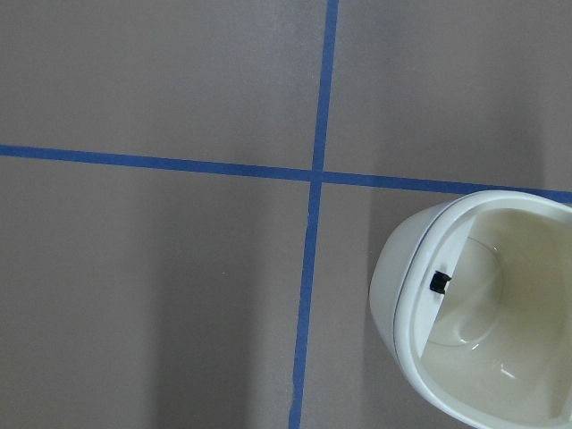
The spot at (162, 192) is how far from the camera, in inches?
Roughly 14.8 in from the viewpoint.
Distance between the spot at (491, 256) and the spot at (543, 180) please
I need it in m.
0.084 m or so.
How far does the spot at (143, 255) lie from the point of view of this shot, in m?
Depth: 0.373 m.
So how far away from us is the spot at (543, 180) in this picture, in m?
Approximately 0.364 m.
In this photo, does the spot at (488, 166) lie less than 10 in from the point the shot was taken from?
No.
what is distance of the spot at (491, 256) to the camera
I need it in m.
I'd estimate 0.358 m.
